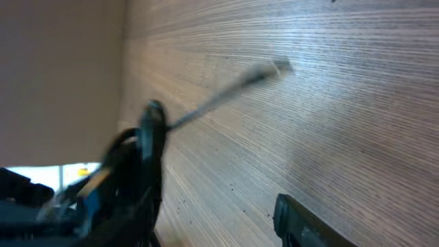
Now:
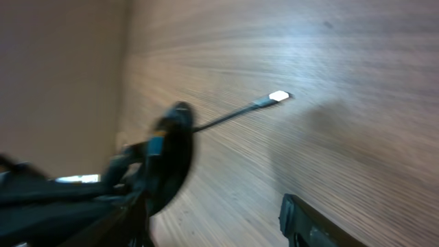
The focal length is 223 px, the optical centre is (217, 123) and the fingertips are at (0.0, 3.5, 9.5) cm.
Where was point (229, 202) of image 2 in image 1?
[226, 192]
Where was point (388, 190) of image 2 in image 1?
[393, 183]
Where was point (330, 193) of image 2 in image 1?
[330, 186]
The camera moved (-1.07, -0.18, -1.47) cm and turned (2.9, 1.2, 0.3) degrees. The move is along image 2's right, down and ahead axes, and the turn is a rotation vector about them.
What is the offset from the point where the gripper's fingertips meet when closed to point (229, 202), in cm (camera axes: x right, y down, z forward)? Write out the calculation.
Same point in image 1: (226, 192)
Lens distortion: small
Corrected for the turn = (226, 192) rotated by (-2.9, -1.2, -0.3) degrees = (222, 204)
Parallax in x = 222 - 229 = -7 px, too small to triangulate
Depth ≈ 32.1 cm
Right of the camera = (x - centre x) · depth / focal length = (229 - 217) · 32.1 / 223 = 1.7 cm
Down from the camera = (y - centre y) · depth / focal length = (202 - 123) · 32.1 / 223 = 11.4 cm
Offset = (right, down, depth) - fingertips = (1.7, 11.4, 32.1) - (0.0, 3.5, 9.5) = (1.7, 7.9, 22.6) cm
Would the fingertips close on that exact spot? no
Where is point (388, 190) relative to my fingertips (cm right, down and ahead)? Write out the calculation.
Same point in image 1: (393, 183)
Lens distortion: small
Corrected for the turn = (393, 183) rotated by (-2.9, -1.2, -0.3) degrees = (388, 193)
Parallax in y = 193 - 190 = 3 px, too small to triangulate
Depth ≈ 16.8 cm
Right of the camera ≈ 13.1 cm
Down from the camera ≈ 5.1 cm
Offset = (right, down, depth) - fingertips = (13.1, 5.1, 16.8) - (0.0, 3.5, 9.5) = (13.1, 1.6, 7.3) cm
Would the fingertips close on that exact spot? no
